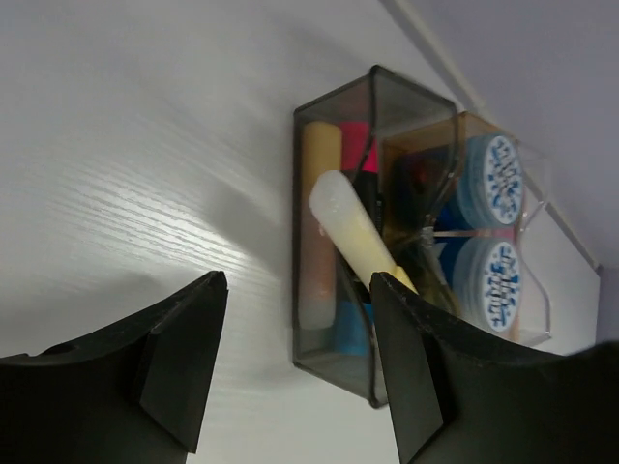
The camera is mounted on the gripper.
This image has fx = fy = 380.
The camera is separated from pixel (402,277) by 211 mm.
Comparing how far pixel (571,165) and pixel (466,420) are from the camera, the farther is pixel (571,165).
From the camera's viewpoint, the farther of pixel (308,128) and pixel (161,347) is pixel (308,128).
